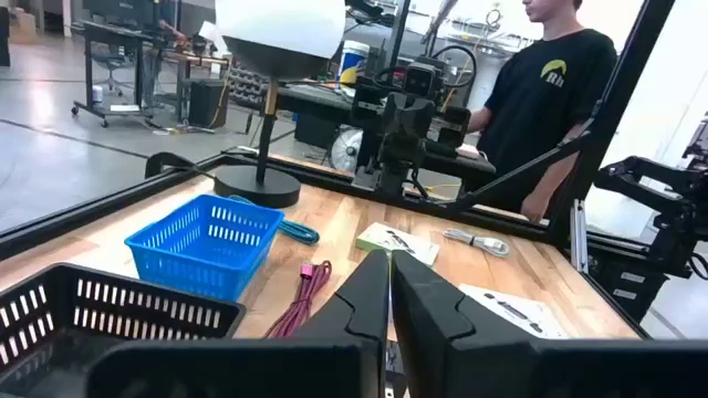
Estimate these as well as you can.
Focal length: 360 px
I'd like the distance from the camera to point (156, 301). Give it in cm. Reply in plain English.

28.6 cm.

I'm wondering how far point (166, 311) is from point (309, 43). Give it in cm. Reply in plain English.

43.0 cm or so.

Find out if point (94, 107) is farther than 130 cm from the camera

yes

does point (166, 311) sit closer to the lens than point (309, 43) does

yes

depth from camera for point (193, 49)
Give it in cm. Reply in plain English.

Around 366.2 cm.

